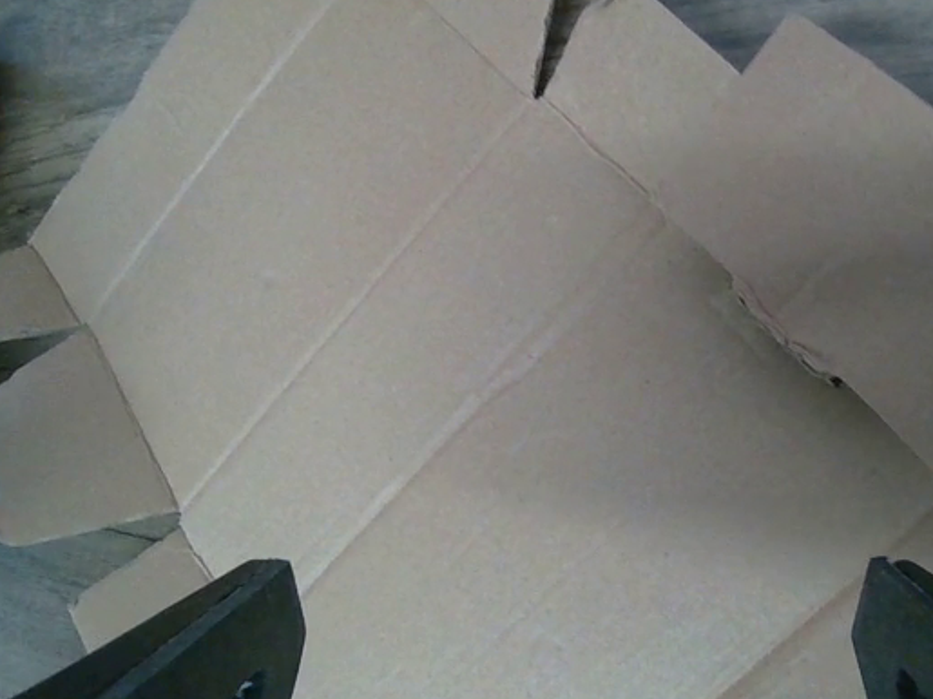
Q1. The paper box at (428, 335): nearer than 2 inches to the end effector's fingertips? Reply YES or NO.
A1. NO

